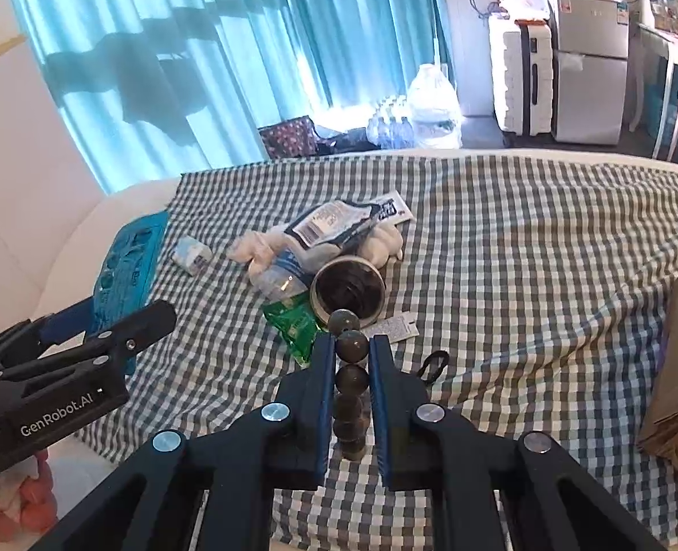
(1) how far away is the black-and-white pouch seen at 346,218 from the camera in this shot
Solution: 44.9 centimetres
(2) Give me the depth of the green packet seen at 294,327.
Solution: 38.8 centimetres
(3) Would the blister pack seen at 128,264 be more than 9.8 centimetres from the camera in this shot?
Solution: Yes
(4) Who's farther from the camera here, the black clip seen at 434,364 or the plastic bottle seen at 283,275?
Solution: The plastic bottle
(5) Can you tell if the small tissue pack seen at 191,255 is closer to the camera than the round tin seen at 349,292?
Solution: No
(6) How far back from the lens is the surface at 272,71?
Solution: 171.5 centimetres
